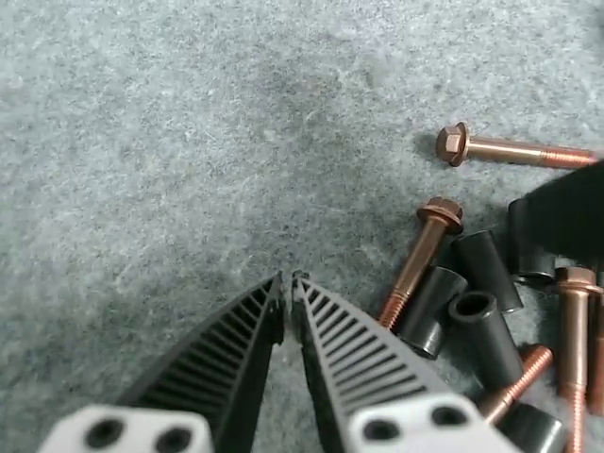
Query: How far does the spot at x=38, y=260 lie from the point of view of this shot?
[a] 184 mm
[b] 94 mm
Result: [a]
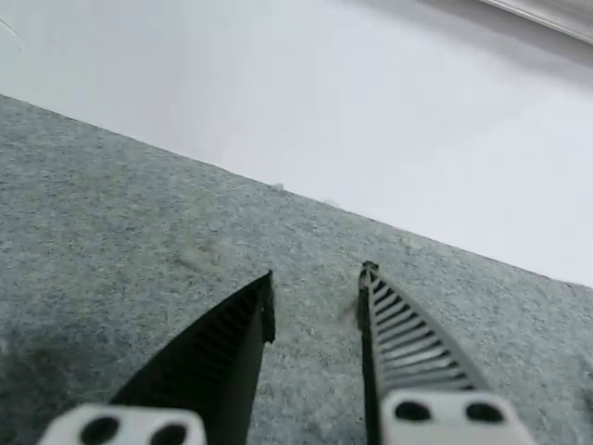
Query: How far does the spot at x=112, y=171 lie from the point of view of this shot?
[a] 756 mm
[b] 391 mm
[c] 2818 mm
[d] 1459 mm
Result: [b]
